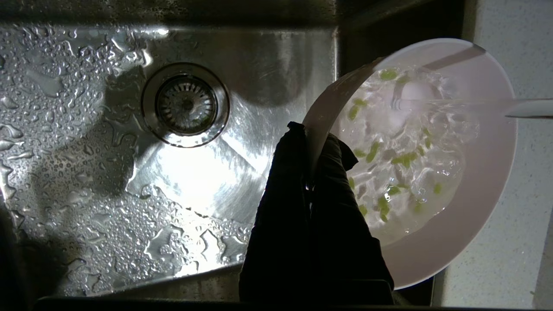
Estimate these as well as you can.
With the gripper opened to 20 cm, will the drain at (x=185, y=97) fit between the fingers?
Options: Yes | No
Yes
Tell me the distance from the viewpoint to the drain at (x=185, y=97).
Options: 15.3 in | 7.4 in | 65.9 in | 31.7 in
15.3 in
